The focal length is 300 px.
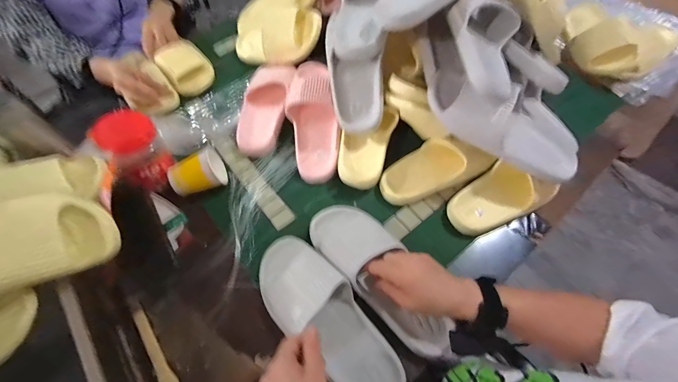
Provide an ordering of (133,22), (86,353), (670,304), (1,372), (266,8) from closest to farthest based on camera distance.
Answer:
(86,353), (1,372), (266,8), (133,22), (670,304)

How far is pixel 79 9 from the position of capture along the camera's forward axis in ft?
2.494

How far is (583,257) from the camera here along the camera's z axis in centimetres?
115.8

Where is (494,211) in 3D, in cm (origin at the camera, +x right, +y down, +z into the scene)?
(27.2, 3.6, 51.7)

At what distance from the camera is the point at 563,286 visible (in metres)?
1.131

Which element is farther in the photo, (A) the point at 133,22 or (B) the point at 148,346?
(A) the point at 133,22

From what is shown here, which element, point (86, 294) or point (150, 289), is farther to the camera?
point (150, 289)

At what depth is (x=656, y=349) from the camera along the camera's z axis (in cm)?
30.8

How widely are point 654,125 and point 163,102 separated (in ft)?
3.404

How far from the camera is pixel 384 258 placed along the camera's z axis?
426mm

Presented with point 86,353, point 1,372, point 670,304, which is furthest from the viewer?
point 670,304

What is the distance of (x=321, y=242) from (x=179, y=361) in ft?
0.892

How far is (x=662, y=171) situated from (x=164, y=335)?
6.840ft

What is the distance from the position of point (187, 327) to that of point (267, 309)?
0.130 m

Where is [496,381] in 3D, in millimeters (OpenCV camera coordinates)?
(150, 181, 281)

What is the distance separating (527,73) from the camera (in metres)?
0.510

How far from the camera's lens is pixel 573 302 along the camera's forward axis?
1.236ft

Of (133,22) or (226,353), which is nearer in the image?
(226,353)

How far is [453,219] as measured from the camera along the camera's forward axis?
516 mm

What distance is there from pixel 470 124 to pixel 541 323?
0.302m

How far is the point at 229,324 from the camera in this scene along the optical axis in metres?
0.458

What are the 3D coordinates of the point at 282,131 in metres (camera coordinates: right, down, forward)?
(-0.119, -0.126, 0.624)

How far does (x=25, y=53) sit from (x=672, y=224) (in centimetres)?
225.0
